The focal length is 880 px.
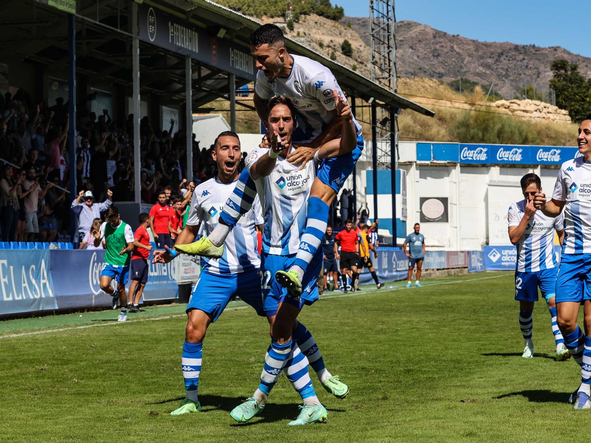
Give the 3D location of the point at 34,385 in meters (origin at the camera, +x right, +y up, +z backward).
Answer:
(-2.53, -1.59, -8.41)

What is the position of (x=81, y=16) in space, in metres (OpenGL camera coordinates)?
(-5.22, 5.01, -21.28)

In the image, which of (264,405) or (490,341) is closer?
(264,405)

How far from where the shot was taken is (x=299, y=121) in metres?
6.47

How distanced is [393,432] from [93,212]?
15.8m

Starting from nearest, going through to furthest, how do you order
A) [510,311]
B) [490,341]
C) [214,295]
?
[214,295], [490,341], [510,311]

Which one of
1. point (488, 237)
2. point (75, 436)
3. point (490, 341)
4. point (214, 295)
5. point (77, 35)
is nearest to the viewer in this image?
point (75, 436)

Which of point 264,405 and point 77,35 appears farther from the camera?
point 77,35

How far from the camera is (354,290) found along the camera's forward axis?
94.8 feet

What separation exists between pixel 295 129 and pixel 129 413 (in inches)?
102

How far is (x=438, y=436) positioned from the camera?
584 cm

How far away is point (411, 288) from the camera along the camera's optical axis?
2985cm

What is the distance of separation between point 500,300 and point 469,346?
10652 mm

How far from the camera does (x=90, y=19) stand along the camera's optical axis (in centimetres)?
2184

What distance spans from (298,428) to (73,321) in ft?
34.8

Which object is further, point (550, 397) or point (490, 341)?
point (490, 341)

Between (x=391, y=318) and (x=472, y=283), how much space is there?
54.6ft

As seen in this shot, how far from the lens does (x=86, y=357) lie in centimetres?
1051

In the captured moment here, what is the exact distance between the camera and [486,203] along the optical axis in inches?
2508

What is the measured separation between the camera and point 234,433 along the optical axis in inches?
237

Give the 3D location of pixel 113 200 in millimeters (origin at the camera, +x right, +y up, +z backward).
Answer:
(-5308, 624, -25415)

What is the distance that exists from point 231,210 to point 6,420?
2.36 metres

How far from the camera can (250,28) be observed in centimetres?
2797
